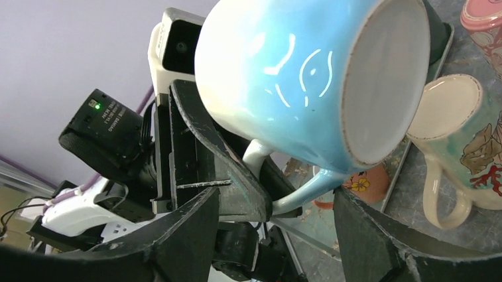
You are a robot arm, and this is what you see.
If horizontal pixel positions are counted from the image's right edge, is the mug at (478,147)'s value smaller or larger than the gripper's?
[A] smaller
[B] larger
-> A
From the camera's view, is it false that the mug is to the right of the gripper?
[A] no
[B] yes
-> A
